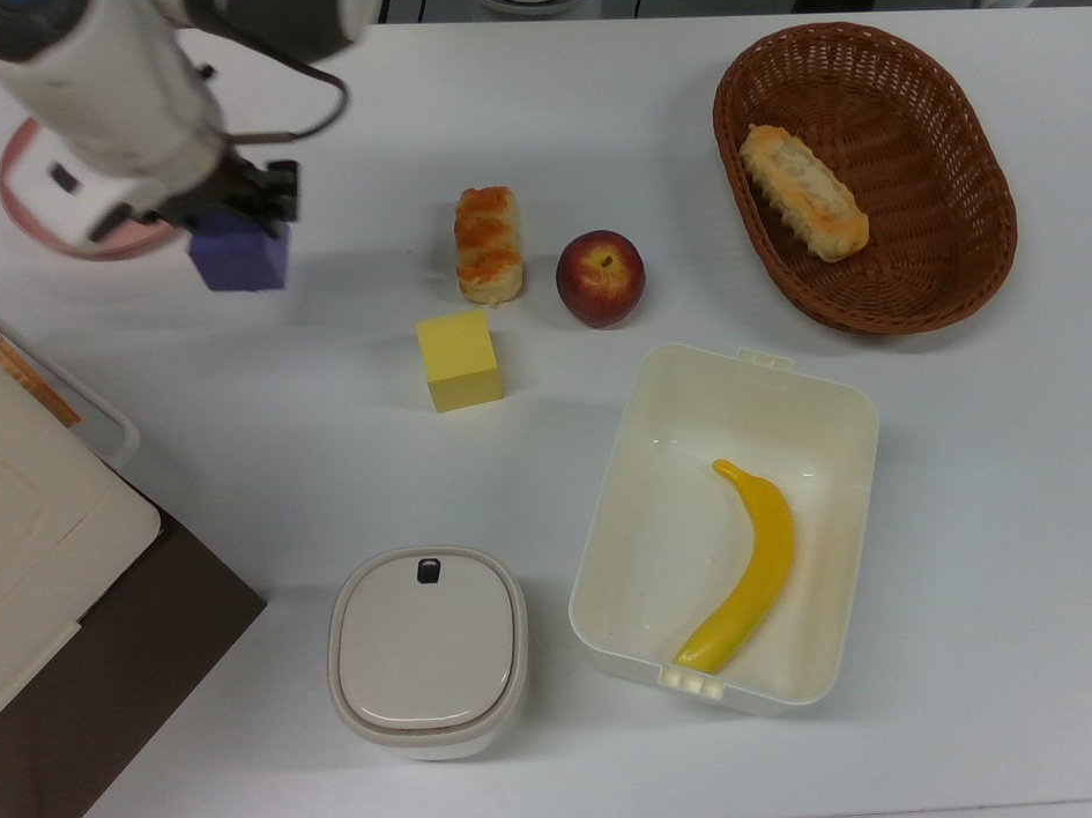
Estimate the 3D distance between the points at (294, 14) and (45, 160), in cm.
19.5
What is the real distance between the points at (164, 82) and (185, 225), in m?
0.256
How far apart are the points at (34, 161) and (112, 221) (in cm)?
5.5
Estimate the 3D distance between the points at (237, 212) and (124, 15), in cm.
25.4
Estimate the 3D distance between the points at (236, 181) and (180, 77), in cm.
12.9
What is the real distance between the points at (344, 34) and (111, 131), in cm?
13.4
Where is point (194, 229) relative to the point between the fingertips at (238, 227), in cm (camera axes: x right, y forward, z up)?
-2.5, -2.7, -0.6
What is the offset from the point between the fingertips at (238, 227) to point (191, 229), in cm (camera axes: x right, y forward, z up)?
-2.6, -3.0, -0.7
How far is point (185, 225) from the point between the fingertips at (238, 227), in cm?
4.7
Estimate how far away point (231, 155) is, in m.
0.686
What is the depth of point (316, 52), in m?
0.567
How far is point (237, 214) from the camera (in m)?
0.752
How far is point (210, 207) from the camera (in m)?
0.695
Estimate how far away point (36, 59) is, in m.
0.486
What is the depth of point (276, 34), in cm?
54.6
